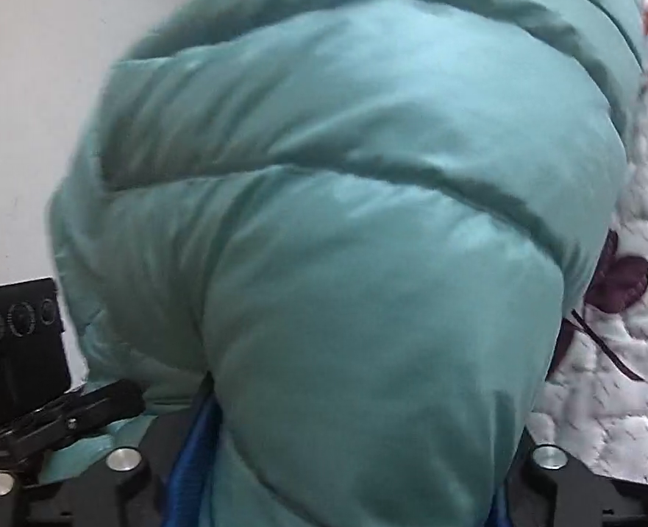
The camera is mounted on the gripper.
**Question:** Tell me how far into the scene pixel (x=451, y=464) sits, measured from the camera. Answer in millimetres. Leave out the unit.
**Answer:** 62

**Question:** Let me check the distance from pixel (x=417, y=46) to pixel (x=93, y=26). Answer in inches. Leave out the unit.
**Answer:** 53.9

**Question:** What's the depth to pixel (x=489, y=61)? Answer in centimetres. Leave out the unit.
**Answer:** 7.2

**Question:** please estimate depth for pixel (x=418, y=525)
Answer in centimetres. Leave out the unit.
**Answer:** 6.2

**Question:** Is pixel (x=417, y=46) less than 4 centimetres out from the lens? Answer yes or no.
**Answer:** No

